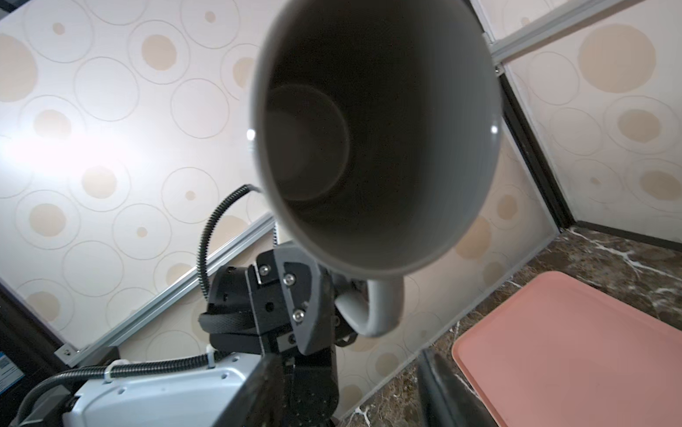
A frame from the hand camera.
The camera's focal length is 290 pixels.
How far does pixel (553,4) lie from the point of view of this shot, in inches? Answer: 17.8
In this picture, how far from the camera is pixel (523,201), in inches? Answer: 28.0
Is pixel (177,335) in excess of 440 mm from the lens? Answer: yep
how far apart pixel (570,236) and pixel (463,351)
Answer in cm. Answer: 34.7
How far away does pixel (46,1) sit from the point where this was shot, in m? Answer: 0.498
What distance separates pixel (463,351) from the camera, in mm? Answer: 588
